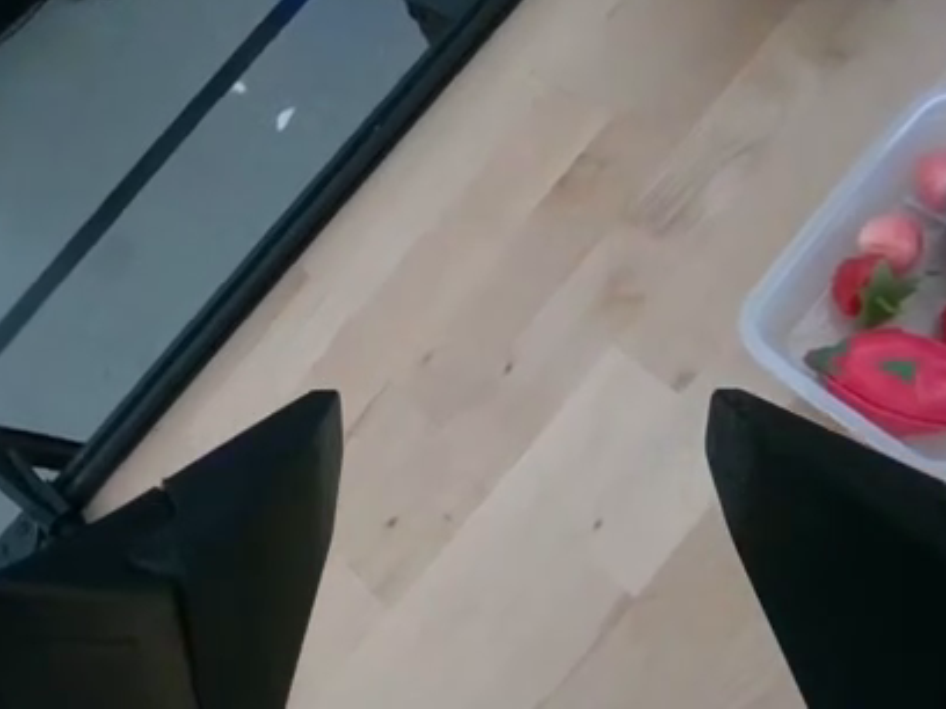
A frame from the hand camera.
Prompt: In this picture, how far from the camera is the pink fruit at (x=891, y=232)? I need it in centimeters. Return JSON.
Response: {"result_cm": 37.2}

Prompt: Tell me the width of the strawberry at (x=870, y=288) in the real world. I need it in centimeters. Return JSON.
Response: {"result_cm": 3.3}

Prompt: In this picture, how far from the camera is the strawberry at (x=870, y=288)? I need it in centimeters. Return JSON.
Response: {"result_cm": 36.0}

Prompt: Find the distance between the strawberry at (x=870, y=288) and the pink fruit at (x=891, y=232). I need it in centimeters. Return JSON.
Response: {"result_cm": 3.5}

